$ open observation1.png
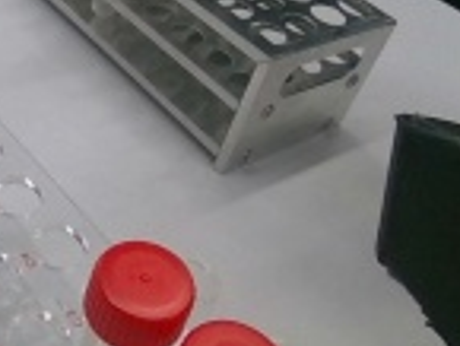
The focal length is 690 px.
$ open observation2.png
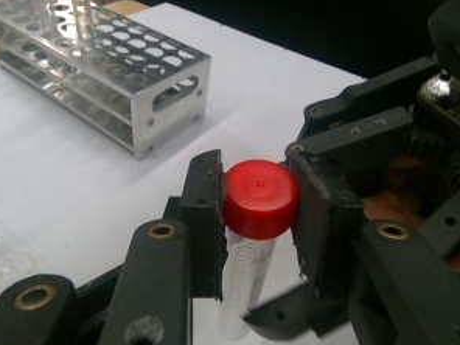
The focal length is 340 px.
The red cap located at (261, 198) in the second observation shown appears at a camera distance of 10 cm.
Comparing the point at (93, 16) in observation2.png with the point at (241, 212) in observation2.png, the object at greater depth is the point at (93, 16) in observation2.png.
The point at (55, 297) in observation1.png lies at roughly 20 cm from the camera.
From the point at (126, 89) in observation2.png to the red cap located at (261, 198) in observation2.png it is 21 cm.
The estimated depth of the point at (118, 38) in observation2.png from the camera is 34 cm.
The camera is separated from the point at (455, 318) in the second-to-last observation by 9 cm.
